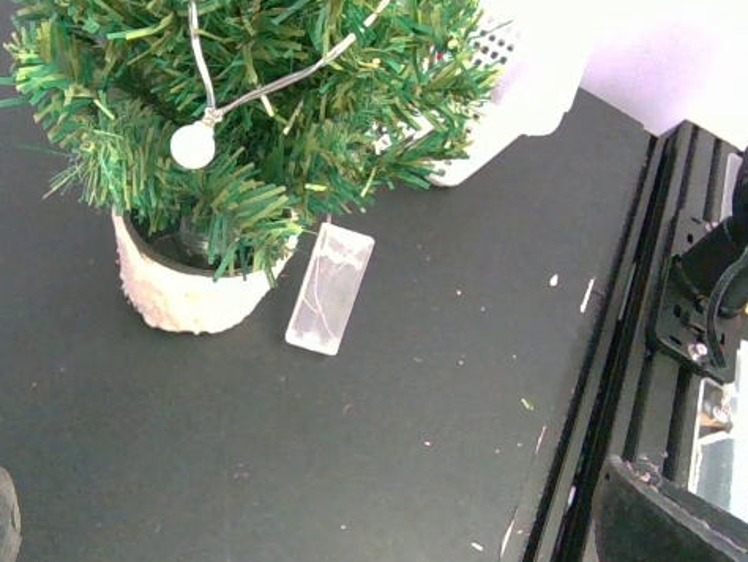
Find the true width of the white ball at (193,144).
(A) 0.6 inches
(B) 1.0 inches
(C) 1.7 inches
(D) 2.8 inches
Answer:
A
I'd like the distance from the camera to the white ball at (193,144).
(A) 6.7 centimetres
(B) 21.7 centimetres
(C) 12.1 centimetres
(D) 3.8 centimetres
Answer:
B
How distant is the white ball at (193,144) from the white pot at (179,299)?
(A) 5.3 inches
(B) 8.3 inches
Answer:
A
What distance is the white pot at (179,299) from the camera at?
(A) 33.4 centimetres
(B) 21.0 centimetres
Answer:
A
